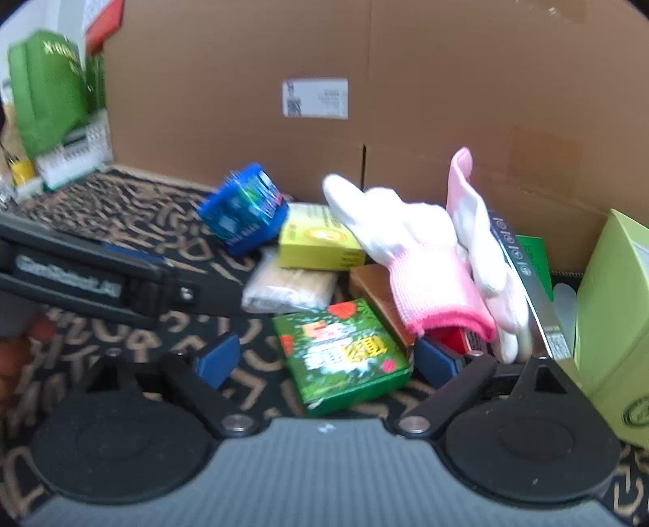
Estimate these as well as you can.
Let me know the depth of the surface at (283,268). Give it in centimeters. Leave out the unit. 21.9
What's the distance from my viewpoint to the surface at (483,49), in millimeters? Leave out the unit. 164
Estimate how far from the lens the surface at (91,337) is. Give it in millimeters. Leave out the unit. 152
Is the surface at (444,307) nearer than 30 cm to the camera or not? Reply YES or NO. YES.
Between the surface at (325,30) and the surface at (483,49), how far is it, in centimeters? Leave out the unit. 14.1
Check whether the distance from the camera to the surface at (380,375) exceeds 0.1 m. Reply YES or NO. YES.
